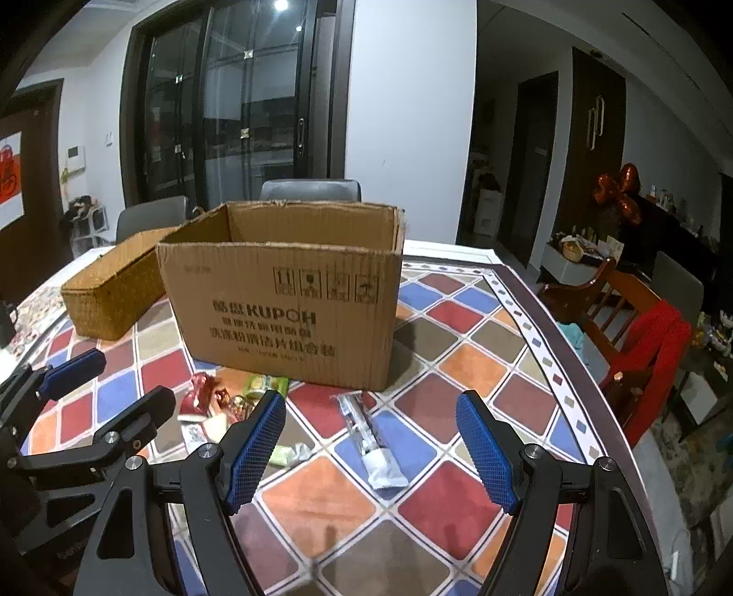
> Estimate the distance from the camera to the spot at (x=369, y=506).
0.182 m
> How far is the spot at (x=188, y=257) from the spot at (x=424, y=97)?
1.331 m
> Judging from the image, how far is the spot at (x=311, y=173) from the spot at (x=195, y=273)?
1.372 m
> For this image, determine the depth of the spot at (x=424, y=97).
1.017 m
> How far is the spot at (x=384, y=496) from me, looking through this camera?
0.190 m
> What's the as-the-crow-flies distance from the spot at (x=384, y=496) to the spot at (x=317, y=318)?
0.155 m
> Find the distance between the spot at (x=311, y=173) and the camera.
1.370 m
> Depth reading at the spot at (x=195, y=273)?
0.218 m
